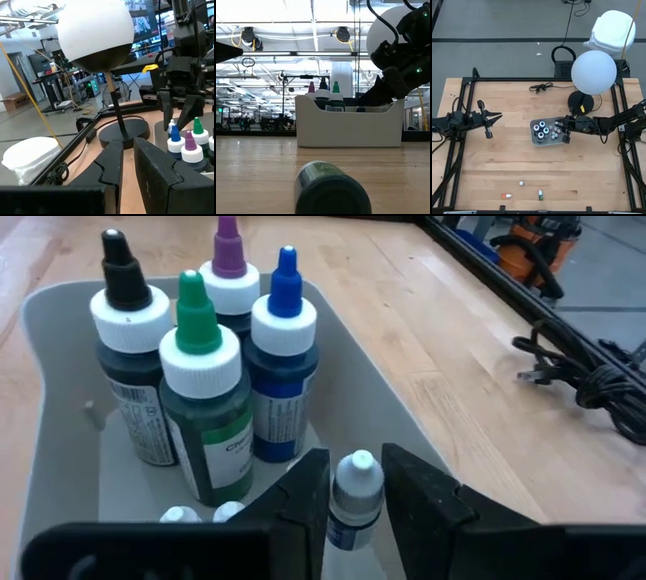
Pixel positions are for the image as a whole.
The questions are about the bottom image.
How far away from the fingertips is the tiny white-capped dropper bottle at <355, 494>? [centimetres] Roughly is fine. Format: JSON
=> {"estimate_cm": 2}
